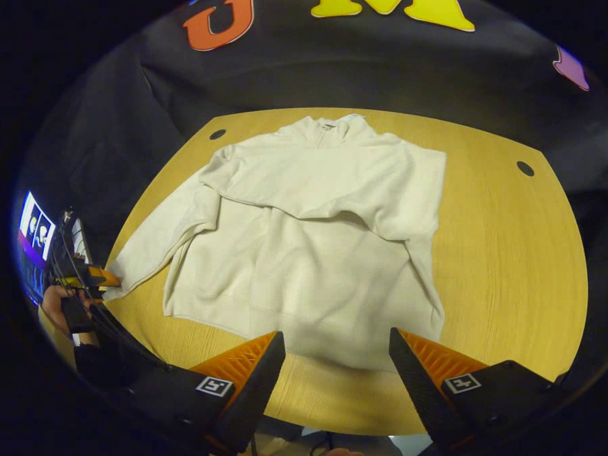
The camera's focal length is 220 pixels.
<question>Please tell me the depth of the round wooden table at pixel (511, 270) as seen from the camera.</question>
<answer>210 mm</answer>
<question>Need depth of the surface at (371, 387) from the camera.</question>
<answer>186 mm</answer>
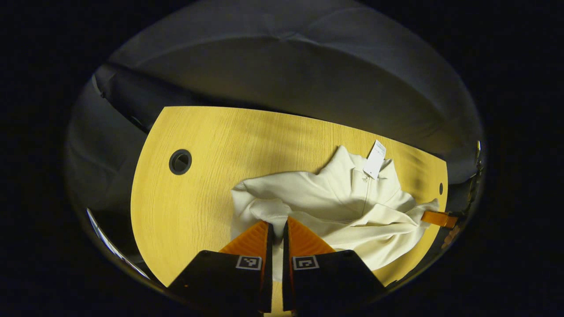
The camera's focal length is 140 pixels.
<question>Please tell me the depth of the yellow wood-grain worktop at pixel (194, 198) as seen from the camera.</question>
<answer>216 mm</answer>
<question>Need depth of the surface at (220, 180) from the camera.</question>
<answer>231 mm</answer>
